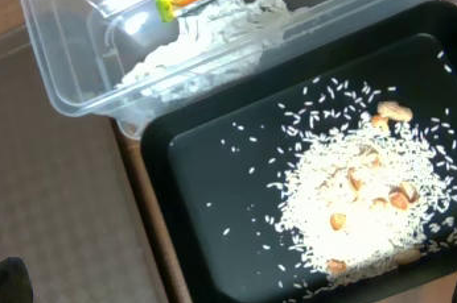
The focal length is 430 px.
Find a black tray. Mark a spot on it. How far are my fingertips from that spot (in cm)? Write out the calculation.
Where the fingertips would meet: at (235, 298), depth ≈ 9.5 cm
Black tray: at (400, 52), depth ≈ 35.9 cm
Ahead = object depth - fingertip depth = 35.9 - 9.5 = 26.4 cm
Right of the fingertips ≈ 13.8 cm
Down from the fingertips ≈ -11.0 cm
Straight-line distance = √(ahead² + right² + down²) = √(26.4² + 13.8² + (-11.0)²) = 31.8 cm
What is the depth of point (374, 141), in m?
0.350
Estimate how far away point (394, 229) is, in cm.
33.6
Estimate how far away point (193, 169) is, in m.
0.373
